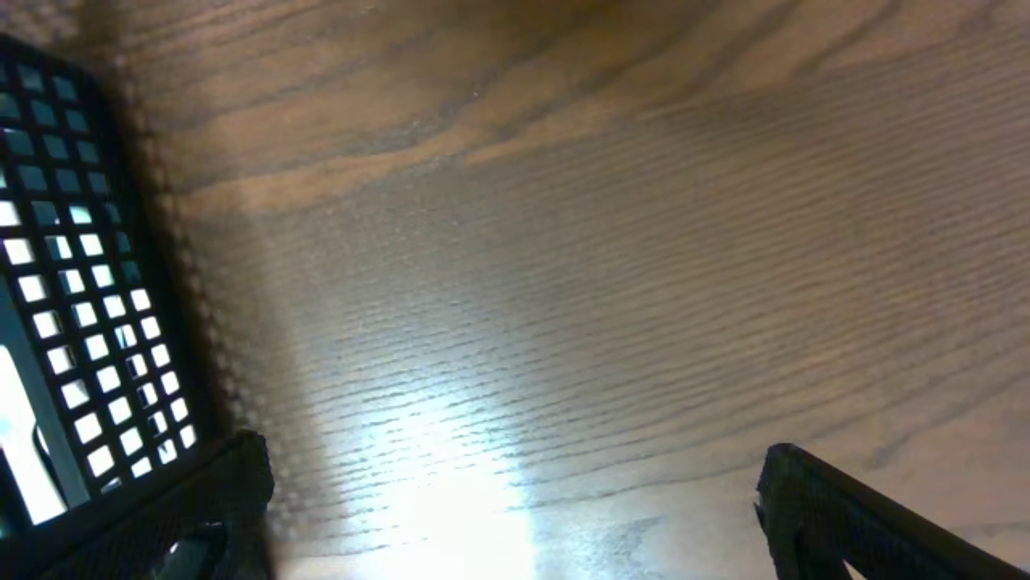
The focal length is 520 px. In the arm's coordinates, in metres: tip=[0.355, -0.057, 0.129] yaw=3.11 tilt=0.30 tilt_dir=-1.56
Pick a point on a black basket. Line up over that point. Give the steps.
Black basket: pixel (94, 340)
Where the gripper would land: (516, 326)
Error right in the image: about -0.150 m
Error up in the image: about 0.004 m
Image right, in the arm's axes = (cos(yaw), sin(yaw)) = (cos(3.11), sin(3.11)) = (-1.000, 0.032)
Image up, in the arm's axes = (-sin(yaw), cos(yaw)) = (-0.032, -1.000)
Move = error right * image right + error up * image up = -0.150 * (-1.000, 0.032) + 0.004 * (-0.032, -1.000) = (0.150, -0.009) m
New position = tip + move = (0.355, -0.057) + (0.150, -0.009) = (0.505, -0.066) m
Distance to move = sqrt(0.150^2 + (-0.009)^2) = 0.150 m
Already lined up (within 0.02 m)? 0.150 >= 0.02, so no
